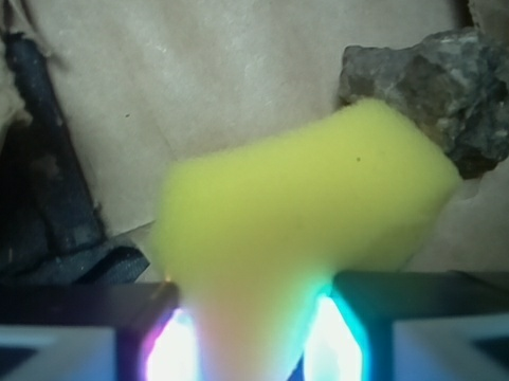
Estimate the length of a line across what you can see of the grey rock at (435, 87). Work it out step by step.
True size ≈ 2.1 cm
Edge pixels: (414, 122), (473, 28)
Size in the image = √((473 − 414)² + (122 − 28)²) = 111 px
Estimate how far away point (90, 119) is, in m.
0.08
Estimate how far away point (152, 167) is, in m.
0.08
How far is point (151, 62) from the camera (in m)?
0.08
